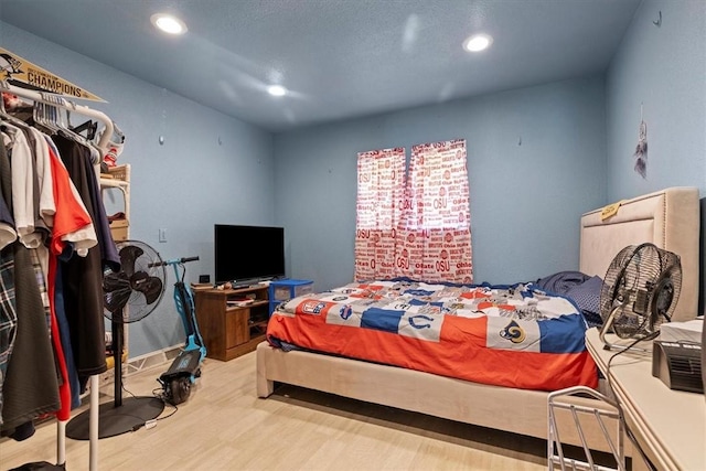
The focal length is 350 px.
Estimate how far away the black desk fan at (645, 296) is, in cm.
114.4
